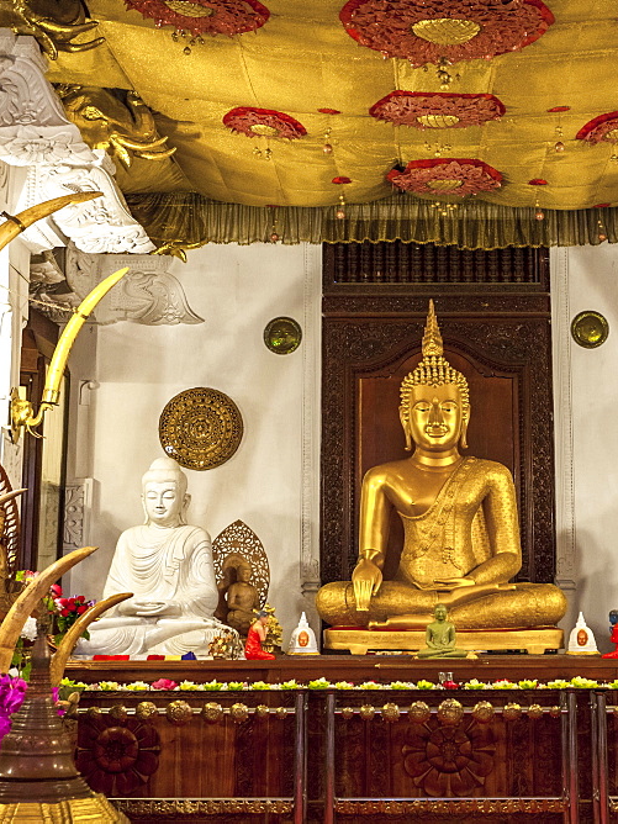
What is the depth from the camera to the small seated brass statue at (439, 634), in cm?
582.0
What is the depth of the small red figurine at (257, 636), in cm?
619.5
